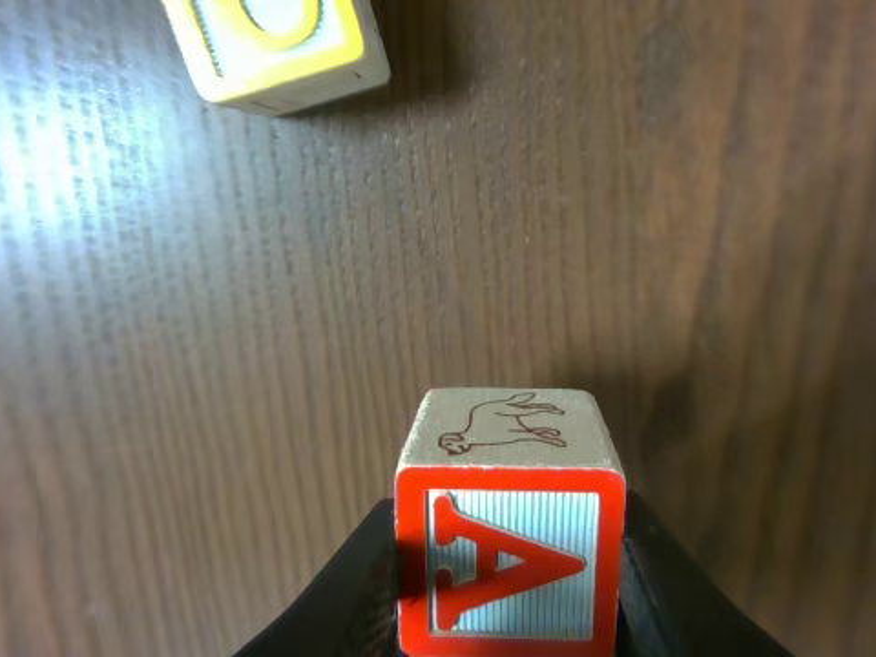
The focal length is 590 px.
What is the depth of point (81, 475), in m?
0.15
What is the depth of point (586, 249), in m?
0.14
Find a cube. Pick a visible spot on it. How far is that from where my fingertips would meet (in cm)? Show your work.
Where the fingertips would meet: pixel (497, 543), depth ≈ 9.5 cm
Cube: pixel (510, 480), depth ≈ 7.3 cm
Ahead = object depth - fingertip depth = 7.3 - 9.5 = -2.2 cm
Right of the fingertips ≈ 0.2 cm
Down from the fingertips ≈ -1.6 cm
Total distance = √(ahead² + right² + down²) = √((-2.2)² + 0.2² + (-1.6)²) = 2.7 cm
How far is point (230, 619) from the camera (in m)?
0.16
